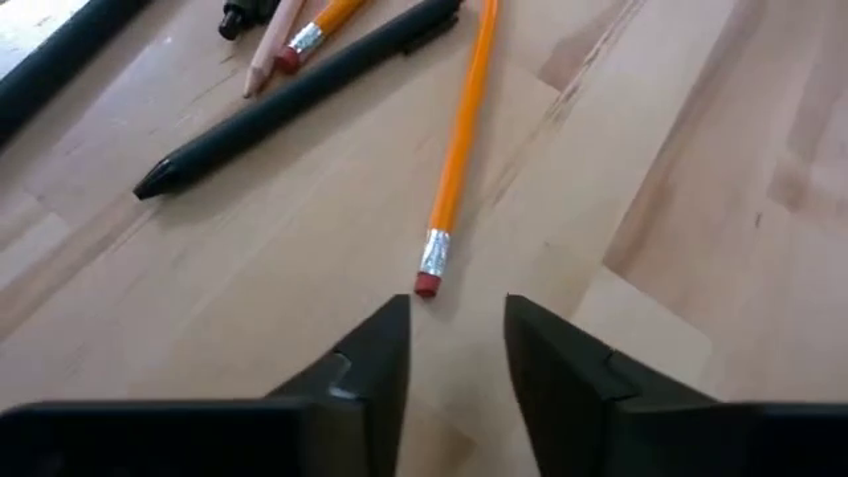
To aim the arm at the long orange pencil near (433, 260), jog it 0.8 cm to the left and 0.5 cm up.
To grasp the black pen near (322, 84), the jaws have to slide left.
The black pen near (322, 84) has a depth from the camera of 14.9 cm.
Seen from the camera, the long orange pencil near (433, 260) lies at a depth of 13.2 cm.
